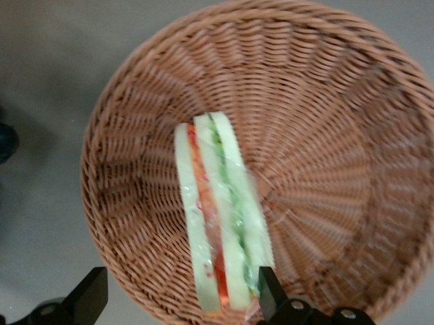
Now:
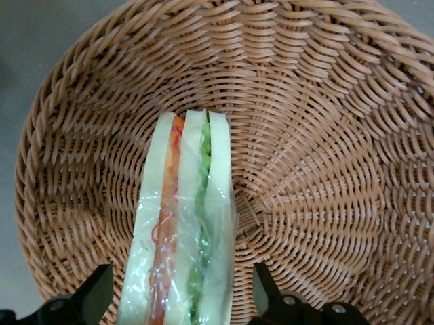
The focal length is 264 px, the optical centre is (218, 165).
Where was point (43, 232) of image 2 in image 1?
[113, 242]
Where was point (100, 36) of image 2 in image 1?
[118, 83]
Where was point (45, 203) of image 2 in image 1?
[108, 219]
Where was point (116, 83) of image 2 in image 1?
[135, 114]
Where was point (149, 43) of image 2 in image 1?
[151, 77]
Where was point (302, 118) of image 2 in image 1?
[280, 95]
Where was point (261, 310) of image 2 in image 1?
on the gripper
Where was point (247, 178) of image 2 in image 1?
[253, 155]
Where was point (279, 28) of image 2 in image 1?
[240, 36]
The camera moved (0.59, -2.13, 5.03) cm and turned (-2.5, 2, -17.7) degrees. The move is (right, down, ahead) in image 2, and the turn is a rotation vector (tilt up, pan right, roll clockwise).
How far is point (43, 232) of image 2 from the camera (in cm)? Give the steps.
In image 1: (113, 242)
Lens distortion: small
Without the rotation = (113, 242) rotated by (2.5, -2, 17.7) degrees = (86, 194)
Disparity in x = 86 − 43 = 43 px
Pixels from centre = 86 − 218 = -132 px
Depth = (focal length × move right − pixels from centre × move ahead) ÷ disparity = (264 × 0.59 − (-132) × 5.03) ÷ 43 = (155.76 − (-663.96)) ÷ 43 = 819.72 ÷ 43 = 19.1 cm
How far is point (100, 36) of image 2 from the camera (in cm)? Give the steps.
In image 1: (118, 83)
Lens distortion: small
Without the rotation = (118, 83) rotated by (2.5, -2, 17.7) degrees = (138, 40)
Disparity in x = 138 − 100 = 38 px
Pixels from centre = 138 − 218 = -80 px
Depth = (focal length × move right − pixels from centre × move ahead) ÷ disparity = (264 × 0.59 − (-80) × 5.03) ÷ 38 = (155.76 − (-402.4)) ÷ 38 = 558.16 ÷ 38 = 14.7 cm
